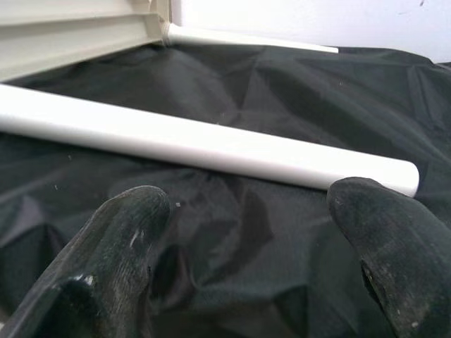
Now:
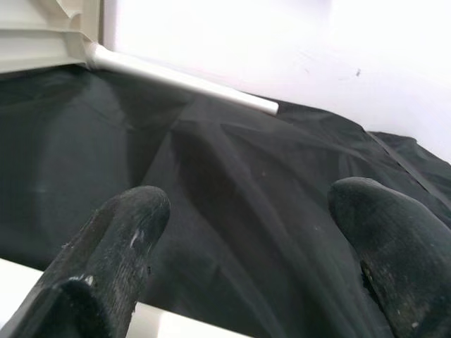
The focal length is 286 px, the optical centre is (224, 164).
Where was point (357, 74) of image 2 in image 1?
[421, 4]
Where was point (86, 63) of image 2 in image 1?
[162, 40]
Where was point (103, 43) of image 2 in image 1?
[173, 22]
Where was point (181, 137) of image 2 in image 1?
[264, 72]
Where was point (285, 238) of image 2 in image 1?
[369, 116]
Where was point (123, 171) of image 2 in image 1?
[231, 93]
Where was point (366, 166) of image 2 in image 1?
[437, 76]
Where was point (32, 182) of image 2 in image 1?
[176, 100]
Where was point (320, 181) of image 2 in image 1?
[392, 88]
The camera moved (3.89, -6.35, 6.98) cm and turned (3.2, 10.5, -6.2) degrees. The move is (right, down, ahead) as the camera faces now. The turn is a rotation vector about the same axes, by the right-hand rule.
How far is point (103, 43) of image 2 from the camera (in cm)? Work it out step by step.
Match in image 1: (173, 22)
Lens distortion: small
Without the rotation = (173, 22) rotated by (-3.2, -10.5, 6.2) degrees = (134, 28)
Disparity in x = 134 - 103 = 31 px
Pixels from centre = 134 - 224 = -90 px
Depth = (focal length * move right - pixels from centre * move ahead) / disparity = (286 * 3.89 - (-90) * 6.98) / 31 = (1112.54 - (-628.2)) / 31 = 1740.74 / 31 = 56.2 cm
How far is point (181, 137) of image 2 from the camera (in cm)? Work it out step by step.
Match in image 1: (264, 72)
Lens distortion: small
Without the rotation = (264, 72) rotated by (-3.2, -10.5, 6.2) degrees = (220, 92)
Disparity in y = 92 - 137 = -45 px
Pixels from centre = 92 - 164 = -72 px
Depth = (focal length * move down - pixels from centre * move ahead) / disparity = (286 * (-6.35) - (-72) * 6.98) / (-45) = (-1816.1 - (-502.56)) / (-45) = -1313.54 / (-45) = 29.2 cm
